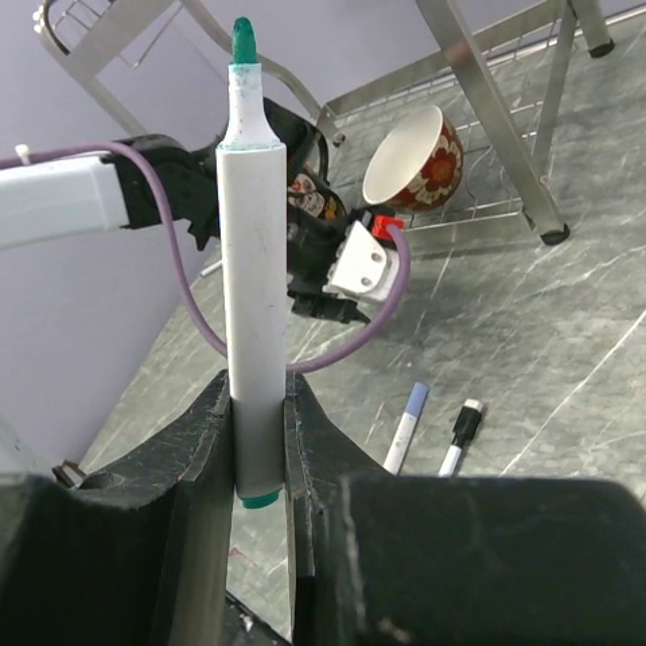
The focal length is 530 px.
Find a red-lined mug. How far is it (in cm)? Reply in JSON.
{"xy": [413, 174], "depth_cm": 52.4}
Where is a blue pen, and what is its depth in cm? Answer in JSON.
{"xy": [413, 409], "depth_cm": 45.4}
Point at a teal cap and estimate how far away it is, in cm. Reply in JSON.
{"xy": [261, 501], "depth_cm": 12.8}
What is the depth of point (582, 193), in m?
0.478
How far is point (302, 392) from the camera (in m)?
0.124
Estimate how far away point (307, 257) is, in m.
0.455
